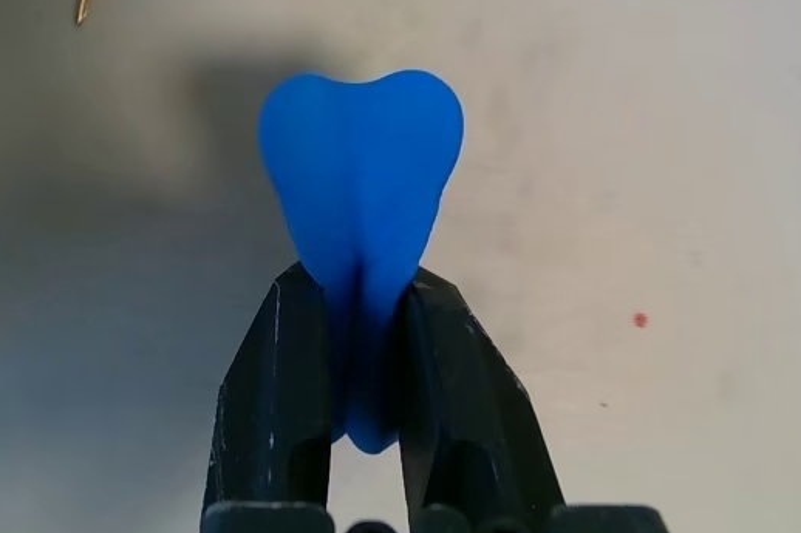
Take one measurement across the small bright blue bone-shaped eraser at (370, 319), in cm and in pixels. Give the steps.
Physical span: about 6.7 cm
Edge pixels: (360, 84), (376, 450)
Span in the image = sqrt((376 - 360)^2 + (450 - 84)^2) = 366 px
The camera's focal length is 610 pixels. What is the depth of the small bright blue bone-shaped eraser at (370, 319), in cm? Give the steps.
Depth = focal length * physical span / span in the image = 610 * 6.7 / 366 = 11.2 cm
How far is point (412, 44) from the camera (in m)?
0.15
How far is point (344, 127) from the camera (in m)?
0.10
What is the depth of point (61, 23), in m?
0.15
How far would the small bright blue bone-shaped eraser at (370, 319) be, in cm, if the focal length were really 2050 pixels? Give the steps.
Depth = focal length * physical span / span in the image = 2050 * 6.7 / 366 = 37.5 cm
